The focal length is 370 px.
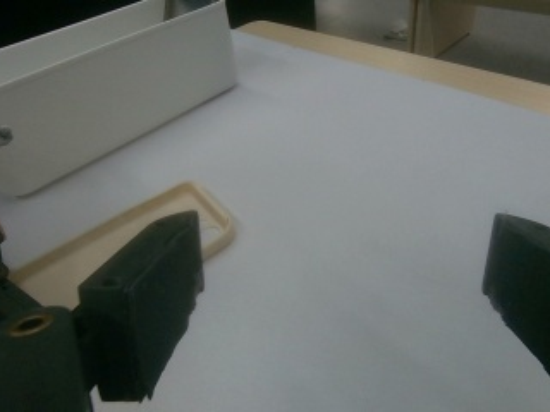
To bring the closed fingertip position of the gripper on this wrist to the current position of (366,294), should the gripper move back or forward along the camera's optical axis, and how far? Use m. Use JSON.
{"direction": "forward", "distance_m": 0.111}

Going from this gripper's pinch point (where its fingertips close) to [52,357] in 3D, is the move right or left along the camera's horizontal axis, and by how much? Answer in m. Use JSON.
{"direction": "left", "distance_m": 0.051}

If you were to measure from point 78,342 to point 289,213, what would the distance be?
22.1 centimetres

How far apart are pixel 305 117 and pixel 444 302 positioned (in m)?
0.232

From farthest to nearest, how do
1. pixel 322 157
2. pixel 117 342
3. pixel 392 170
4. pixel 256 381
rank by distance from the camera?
pixel 322 157, pixel 392 170, pixel 256 381, pixel 117 342

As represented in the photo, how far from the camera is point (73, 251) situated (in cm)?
28.8

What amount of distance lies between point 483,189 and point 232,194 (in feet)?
0.638

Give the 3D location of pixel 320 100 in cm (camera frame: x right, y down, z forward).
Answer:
(4.9, -11.3, 39.5)

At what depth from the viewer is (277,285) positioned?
0.778ft

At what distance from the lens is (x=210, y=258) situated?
0.864 ft

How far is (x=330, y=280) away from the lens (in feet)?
0.764

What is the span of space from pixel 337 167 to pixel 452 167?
0.093m

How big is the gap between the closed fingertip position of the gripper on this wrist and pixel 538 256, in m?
0.052

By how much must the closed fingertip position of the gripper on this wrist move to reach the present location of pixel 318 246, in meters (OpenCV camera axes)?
(0.011, 0.019, 0.144)

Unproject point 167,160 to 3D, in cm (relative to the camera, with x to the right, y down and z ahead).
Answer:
(-9.9, -4.2, 35.8)

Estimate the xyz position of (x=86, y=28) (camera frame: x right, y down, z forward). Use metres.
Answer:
(-0.194, -0.185, 0.404)

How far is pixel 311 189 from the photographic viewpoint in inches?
11.70

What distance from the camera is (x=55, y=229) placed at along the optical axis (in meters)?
0.312

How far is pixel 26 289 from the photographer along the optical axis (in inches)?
10.57

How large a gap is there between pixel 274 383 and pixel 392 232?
0.125 meters

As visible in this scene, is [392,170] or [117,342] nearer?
[117,342]

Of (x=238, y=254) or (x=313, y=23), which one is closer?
(x=238, y=254)

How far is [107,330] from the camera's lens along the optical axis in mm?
67

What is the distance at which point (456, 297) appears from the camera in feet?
0.685

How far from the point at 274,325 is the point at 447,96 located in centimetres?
29.0

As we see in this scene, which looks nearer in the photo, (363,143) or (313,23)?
(363,143)

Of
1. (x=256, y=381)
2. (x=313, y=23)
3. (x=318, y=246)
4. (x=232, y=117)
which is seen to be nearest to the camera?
(x=256, y=381)
